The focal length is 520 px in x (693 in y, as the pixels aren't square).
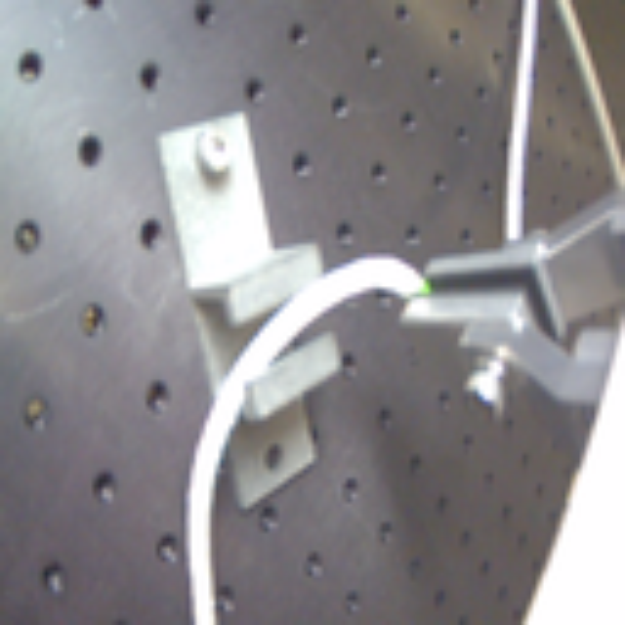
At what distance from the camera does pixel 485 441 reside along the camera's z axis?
231 mm

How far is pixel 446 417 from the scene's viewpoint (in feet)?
0.698

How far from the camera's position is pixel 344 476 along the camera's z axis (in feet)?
0.591

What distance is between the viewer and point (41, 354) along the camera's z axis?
0.121 metres

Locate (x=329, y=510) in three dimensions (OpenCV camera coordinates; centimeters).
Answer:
(0.4, 5.1, 17.7)

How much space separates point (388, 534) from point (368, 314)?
0.219ft

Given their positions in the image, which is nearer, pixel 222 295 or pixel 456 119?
pixel 222 295

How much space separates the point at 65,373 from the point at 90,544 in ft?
0.120

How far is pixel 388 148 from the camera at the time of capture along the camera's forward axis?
19.0cm

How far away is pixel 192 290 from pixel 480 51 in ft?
0.553

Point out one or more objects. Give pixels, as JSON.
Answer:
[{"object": "cable", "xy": [251, 363]}]

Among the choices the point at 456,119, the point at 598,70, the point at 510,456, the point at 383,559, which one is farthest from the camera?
the point at 598,70

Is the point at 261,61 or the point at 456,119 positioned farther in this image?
the point at 456,119

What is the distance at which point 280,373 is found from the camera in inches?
5.14

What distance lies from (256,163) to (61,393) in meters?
0.078

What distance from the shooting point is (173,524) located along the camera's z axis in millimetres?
143

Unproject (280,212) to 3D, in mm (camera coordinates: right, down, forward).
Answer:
(-12, -25, 163)

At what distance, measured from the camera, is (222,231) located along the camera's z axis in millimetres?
149
